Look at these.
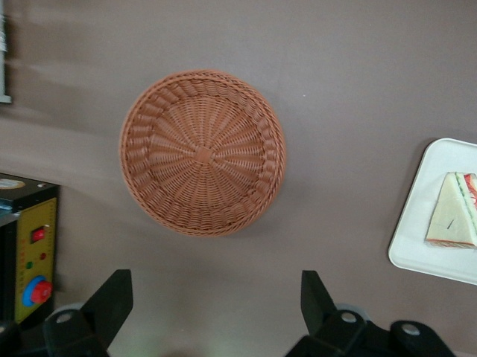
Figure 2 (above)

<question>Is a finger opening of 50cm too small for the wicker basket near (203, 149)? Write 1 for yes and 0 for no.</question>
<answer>0</answer>
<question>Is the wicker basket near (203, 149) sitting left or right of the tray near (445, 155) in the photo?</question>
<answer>Left</answer>
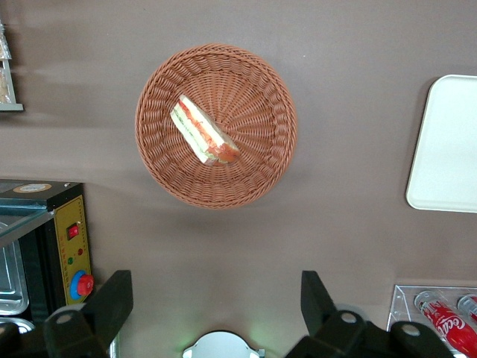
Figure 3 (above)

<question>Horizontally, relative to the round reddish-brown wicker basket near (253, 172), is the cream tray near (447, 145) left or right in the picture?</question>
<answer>Right</answer>
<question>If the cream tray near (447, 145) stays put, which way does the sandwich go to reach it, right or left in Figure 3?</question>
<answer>Right</answer>
